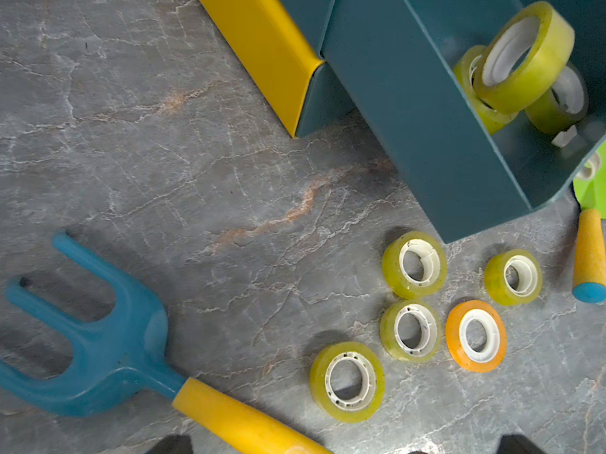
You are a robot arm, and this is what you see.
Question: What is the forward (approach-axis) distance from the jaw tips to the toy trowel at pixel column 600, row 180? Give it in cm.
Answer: 28.9 cm.

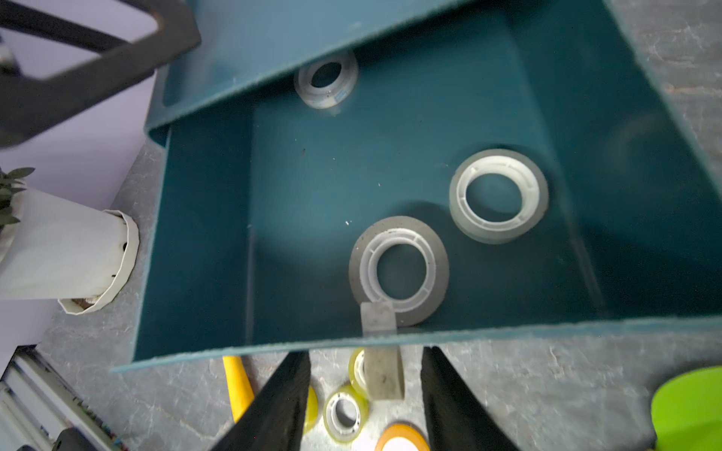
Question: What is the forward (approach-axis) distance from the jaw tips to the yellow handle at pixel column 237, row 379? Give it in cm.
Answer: 11.6 cm.

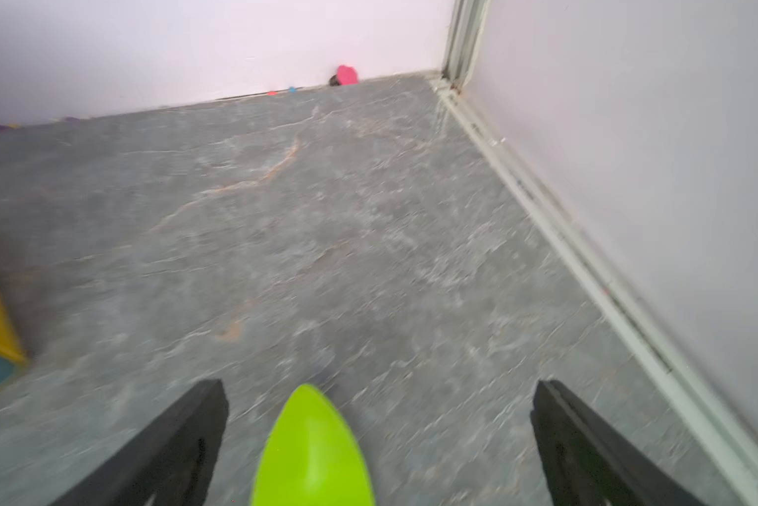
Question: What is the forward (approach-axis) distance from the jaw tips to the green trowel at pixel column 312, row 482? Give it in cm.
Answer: 5.1 cm.

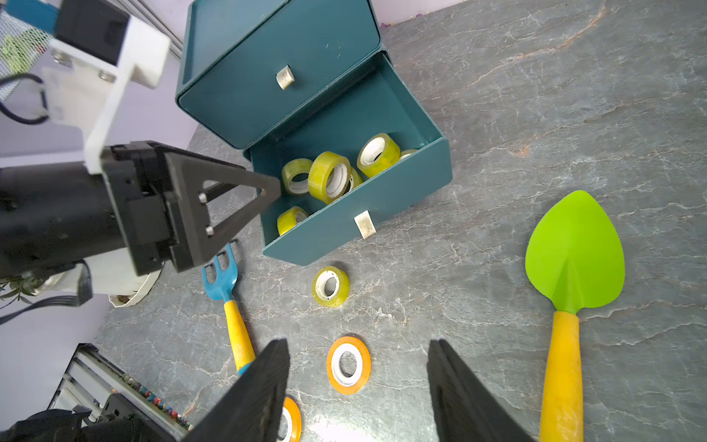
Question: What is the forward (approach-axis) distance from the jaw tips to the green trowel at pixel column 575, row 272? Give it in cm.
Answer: 12.4 cm.

